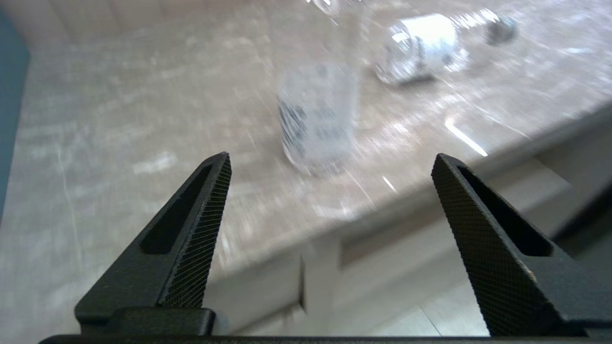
**Question:** How far is the spot at pixel (7,24) from the spot at pixel (330,68)? [centimeters]
**Answer:** Approximately 48.0 cm.

**Question:** How do the spot at pixel (353,153) and the spot at pixel (7,24) compare, which is closer to the camera?
**Answer:** The spot at pixel (353,153).

**Question:** What's the range from the camera to the spot at pixel (330,68)? [centimeters]
**Answer:** Approximately 21.0 cm.

**Question:** Depth to the spot at pixel (523,132), please. [centimeters]
**Answer:** Approximately 31.1 cm.

**Question:** what depth is the spot at pixel (114,61) at
[centimeters]
**Answer:** Approximately 42.2 cm.

**Question:** i need the depth for the spot at pixel (60,221)
[centimeters]
**Answer:** Approximately 24.7 cm.

**Question:** How far is the spot at pixel (114,61) to the spot at pixel (111,221)? [centimeters]
**Answer:** Approximately 28.5 cm.

